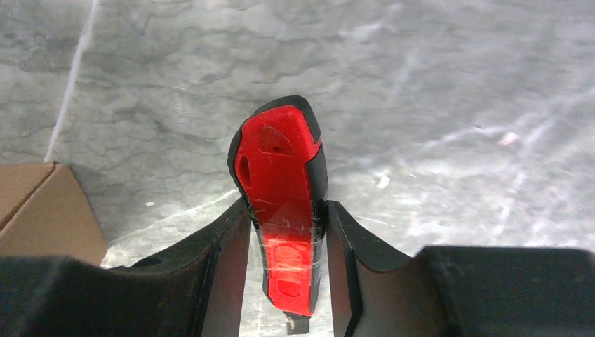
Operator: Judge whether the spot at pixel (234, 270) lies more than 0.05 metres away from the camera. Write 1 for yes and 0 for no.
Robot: 1
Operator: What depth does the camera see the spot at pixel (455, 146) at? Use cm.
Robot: 16.9
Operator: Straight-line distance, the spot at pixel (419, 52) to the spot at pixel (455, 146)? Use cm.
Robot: 6.1
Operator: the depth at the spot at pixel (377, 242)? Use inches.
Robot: 3.5
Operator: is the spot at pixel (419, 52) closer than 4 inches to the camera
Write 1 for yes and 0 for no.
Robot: 0
